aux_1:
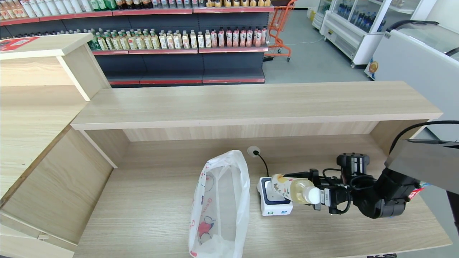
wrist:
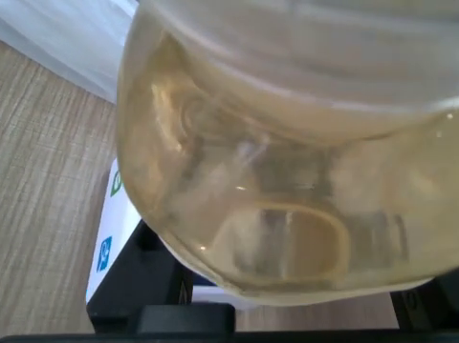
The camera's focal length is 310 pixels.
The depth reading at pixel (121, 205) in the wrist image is 18.2 cm.
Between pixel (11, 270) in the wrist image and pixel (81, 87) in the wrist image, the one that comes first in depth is pixel (11, 270) in the wrist image.
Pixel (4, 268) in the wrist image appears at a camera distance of 17.1 cm.
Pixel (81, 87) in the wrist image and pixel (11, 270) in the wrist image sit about 13.4 cm from each other.
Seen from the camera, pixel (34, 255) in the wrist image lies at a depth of 18.1 cm.
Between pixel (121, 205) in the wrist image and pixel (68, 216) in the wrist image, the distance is 4.3 cm.
